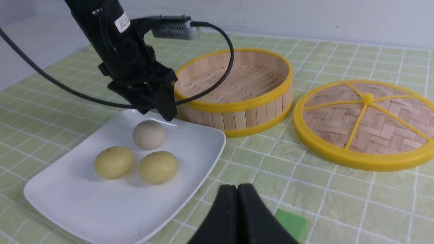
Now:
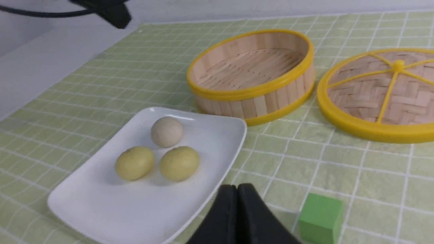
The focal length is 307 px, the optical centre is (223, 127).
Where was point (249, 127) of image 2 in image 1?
[228, 139]
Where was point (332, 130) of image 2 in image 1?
[304, 151]
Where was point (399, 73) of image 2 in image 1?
[368, 105]
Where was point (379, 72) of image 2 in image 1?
[351, 102]
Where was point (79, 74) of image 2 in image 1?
[61, 65]
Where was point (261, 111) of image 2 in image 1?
[240, 125]
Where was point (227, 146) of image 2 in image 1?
[206, 155]
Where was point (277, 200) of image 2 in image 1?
hidden
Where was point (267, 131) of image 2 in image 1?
[244, 145]
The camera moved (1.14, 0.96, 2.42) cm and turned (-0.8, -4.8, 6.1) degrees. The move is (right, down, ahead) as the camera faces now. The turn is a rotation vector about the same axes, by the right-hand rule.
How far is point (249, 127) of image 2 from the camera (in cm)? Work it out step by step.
Match in image 1: (228, 139)
Lens distortion: small
With the camera's turn undone = (228, 139) rotated by (0.8, 4.8, -6.1) degrees = (255, 133)
Disparity in x = 255 - 249 = 6 px, too small to triangulate
Estimated depth ~ 49.5 cm
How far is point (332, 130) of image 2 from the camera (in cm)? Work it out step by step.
Match in image 1: (304, 151)
Lens distortion: small
With the camera's turn undone = (304, 151) rotated by (0.8, 4.8, -6.1) degrees = (334, 137)
Disparity in y = 137 - 130 = 7 px, too small to triangulate
Estimated depth ~ 44.1 cm
